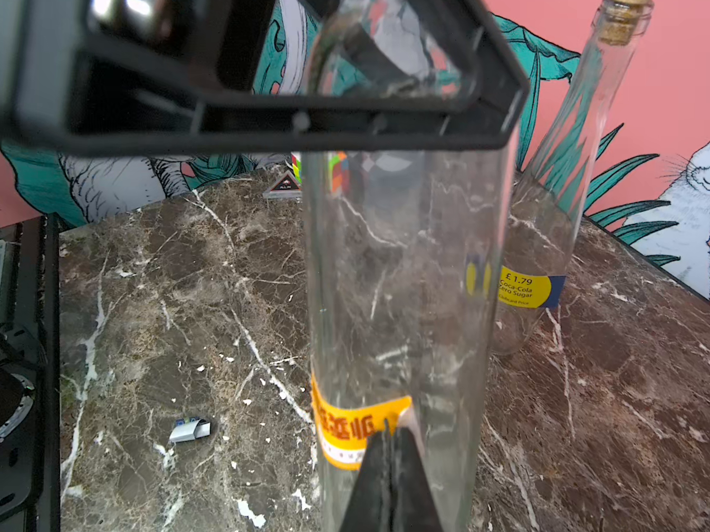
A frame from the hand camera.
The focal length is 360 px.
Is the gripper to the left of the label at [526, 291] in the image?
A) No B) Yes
B) Yes
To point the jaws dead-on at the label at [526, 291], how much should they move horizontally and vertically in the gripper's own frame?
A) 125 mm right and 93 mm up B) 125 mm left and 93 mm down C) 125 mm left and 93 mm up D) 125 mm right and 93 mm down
D) 125 mm right and 93 mm down
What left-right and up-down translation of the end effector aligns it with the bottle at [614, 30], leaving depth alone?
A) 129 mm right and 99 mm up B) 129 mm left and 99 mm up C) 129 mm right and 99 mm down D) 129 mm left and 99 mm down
A) 129 mm right and 99 mm up
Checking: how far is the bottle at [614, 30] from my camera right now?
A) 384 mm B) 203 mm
B) 203 mm
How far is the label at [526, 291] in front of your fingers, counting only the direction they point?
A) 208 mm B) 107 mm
A) 208 mm
